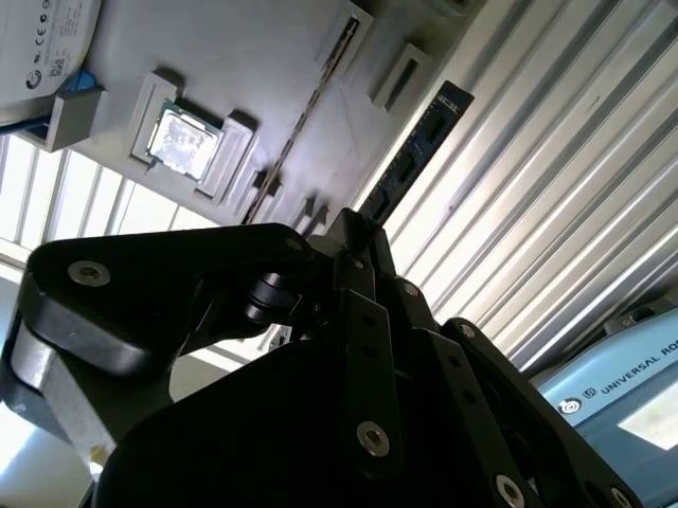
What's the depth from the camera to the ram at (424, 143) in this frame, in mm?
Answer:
135
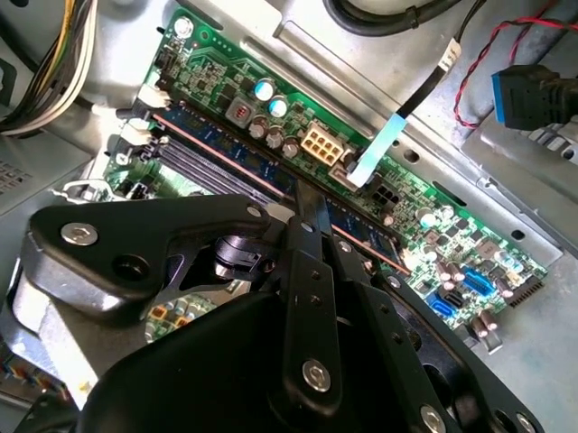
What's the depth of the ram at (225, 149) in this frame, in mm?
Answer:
155
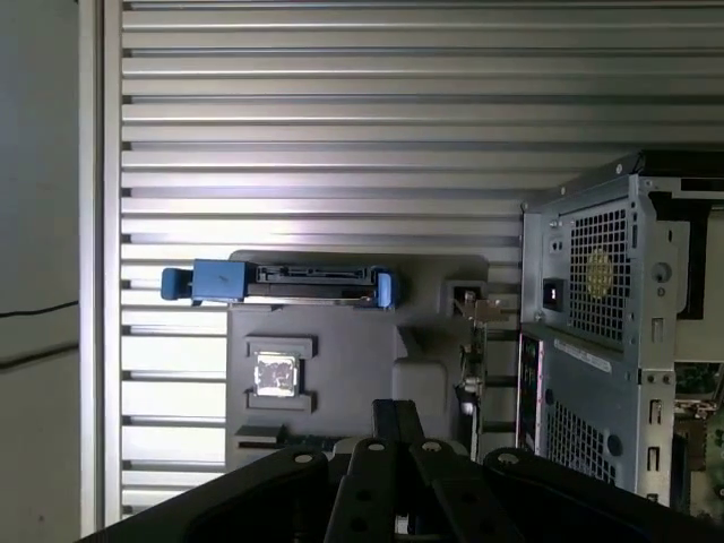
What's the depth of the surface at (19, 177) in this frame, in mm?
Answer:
1244
